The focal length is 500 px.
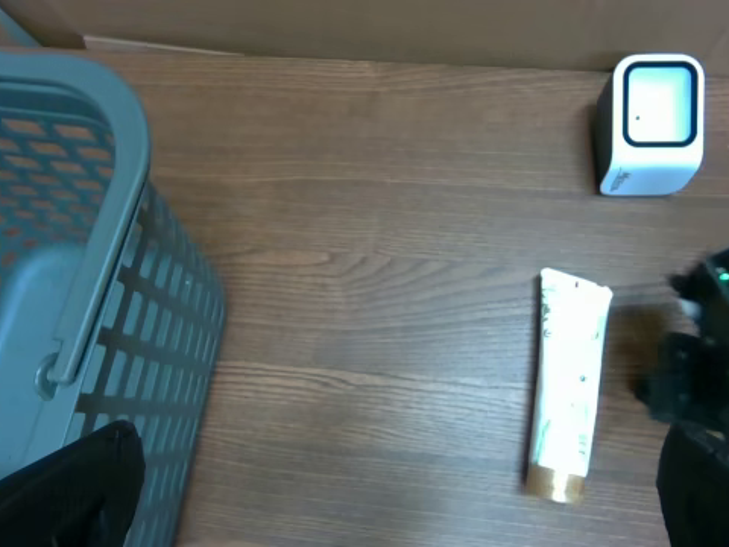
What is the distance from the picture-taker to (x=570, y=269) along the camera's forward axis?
50.6cm

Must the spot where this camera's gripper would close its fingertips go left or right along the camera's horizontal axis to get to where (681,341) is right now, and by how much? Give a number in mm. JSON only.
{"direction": "right", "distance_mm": 239}

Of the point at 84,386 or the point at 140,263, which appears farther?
the point at 140,263

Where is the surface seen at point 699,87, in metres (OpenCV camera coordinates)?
(0.332, -0.185, 0.466)

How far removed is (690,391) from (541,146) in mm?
312

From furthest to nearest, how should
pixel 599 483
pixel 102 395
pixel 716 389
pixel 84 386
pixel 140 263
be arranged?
pixel 599 483 > pixel 716 389 > pixel 140 263 > pixel 102 395 > pixel 84 386

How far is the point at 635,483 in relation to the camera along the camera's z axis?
1.432ft

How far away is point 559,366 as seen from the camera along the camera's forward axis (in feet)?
1.50

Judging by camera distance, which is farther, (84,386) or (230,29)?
(230,29)

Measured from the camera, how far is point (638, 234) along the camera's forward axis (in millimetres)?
511

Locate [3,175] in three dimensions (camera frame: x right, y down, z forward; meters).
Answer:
(-0.289, -0.079, 0.410)

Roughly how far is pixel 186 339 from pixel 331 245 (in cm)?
20.0

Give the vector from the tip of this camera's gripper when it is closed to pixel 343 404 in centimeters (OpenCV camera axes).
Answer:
(-2.4, 9.5, 39.1)

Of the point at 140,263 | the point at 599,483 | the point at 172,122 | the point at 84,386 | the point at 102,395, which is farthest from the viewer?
the point at 172,122

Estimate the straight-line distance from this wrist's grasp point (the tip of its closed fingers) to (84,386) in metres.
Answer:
0.22

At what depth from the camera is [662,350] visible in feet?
1.21

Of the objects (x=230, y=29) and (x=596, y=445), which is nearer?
(x=596, y=445)

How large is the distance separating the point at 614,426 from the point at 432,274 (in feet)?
0.76

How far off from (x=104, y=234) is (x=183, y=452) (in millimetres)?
234

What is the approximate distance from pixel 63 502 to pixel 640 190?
1.862 ft

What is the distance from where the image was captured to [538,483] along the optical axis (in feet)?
1.41

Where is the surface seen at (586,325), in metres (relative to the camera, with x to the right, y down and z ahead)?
(0.217, 0.051, 0.467)

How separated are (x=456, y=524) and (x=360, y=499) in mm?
91

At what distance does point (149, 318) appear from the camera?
1.073ft

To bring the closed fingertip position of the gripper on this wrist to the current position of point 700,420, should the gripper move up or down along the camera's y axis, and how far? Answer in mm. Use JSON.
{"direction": "down", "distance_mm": 75}

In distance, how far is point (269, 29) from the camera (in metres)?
0.61

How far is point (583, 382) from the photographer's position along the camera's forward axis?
0.45 m
